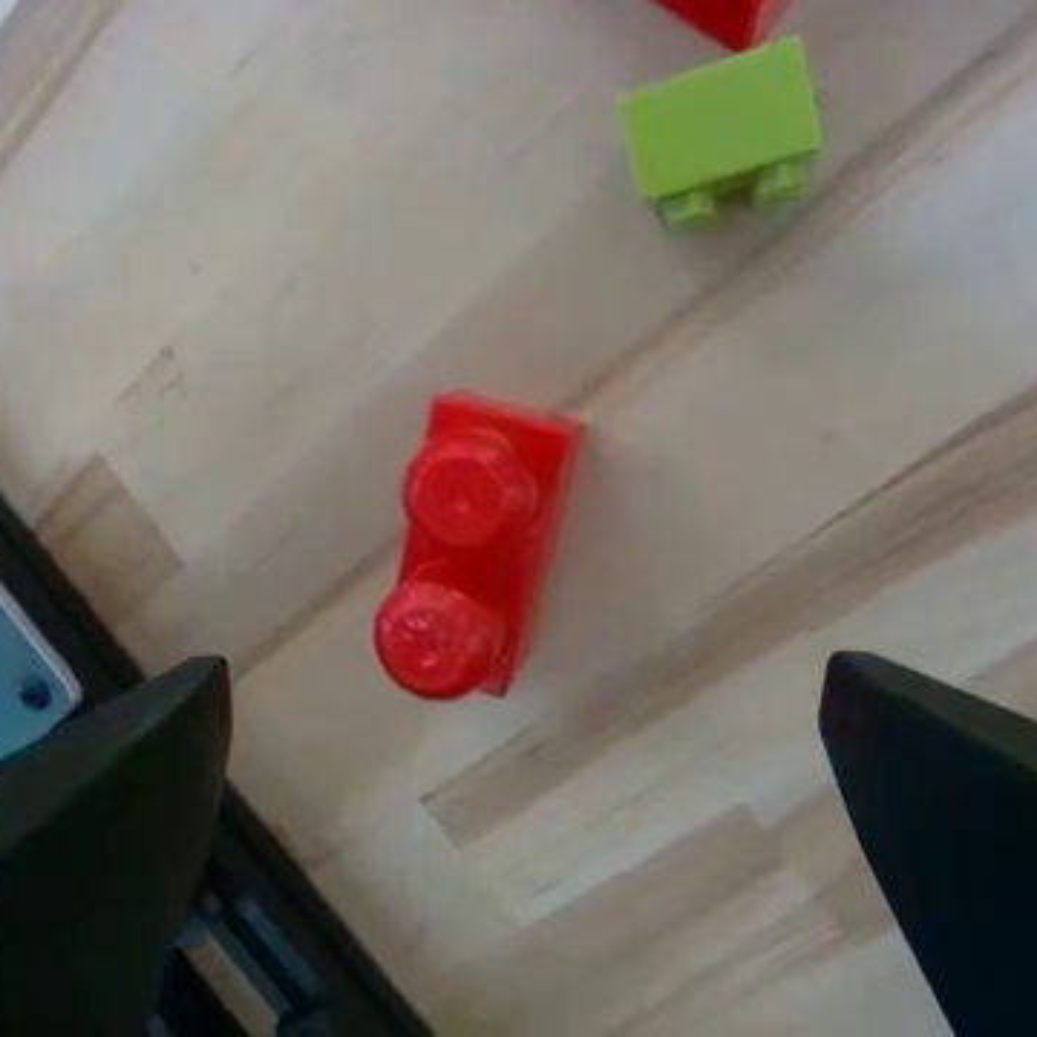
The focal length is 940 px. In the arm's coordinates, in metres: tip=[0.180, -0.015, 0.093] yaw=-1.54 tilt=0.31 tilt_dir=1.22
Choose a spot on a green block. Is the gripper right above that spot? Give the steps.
Green block: pixel (724, 139)
Spot straight below the gripper: (633, 501)
Gap right in the image ≈ 0.016 m
Gap up in the image ≈ 0.072 m
Image right, in the arm's axes = (cos(yaw), sin(yaw)) = (cos(-1.54), sin(-1.54)) = (0.031, -1.000)
Image up, in the arm's axes = (-sin(yaw), cos(yaw)) = (1.000, 0.031)
Move = gap right × image right + gap up × image up = 0.016 × (0.031, -1.000) + 0.072 × (1.000, 0.031) = (0.072, -0.014) m
Target = tip + move = (0.180, -0.015) + (0.072, -0.014) = (0.252, -0.029) m
Length of the move = √(0.072² + (-0.014)²) = 0.073 m
Lined up (within 0.02 m)? 0.073 ≥ 0.02, so no
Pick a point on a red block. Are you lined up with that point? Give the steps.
Red block: pixel (494, 459)
Spot straight below the gripper: (633, 501)
Gap right in the image ≈ -0.023 m
Gap up in the image ≈ 0.015 m
Image right, in the arm's axes = (cos(yaw), sin(yaw)) = (cos(-1.54), sin(-1.54)) = (0.031, -1.000)
Image up, in the arm's axes = (-sin(yaw), cos(yaw)) = (1.000, 0.031)
Move = gap right × image right + gap up × image up = -0.023 × (0.031, -1.000) + 0.015 × (1.000, 0.031) = (0.014, 0.023) m
Target = tip + move = (0.180, -0.015) + (0.014, 0.023) = (0.194, 0.008) m
Length of the move = √(0.014² + 0.023²) = 0.027 m
Lined up (within 0.02 m)? 0.027 ≥ 0.02, so no
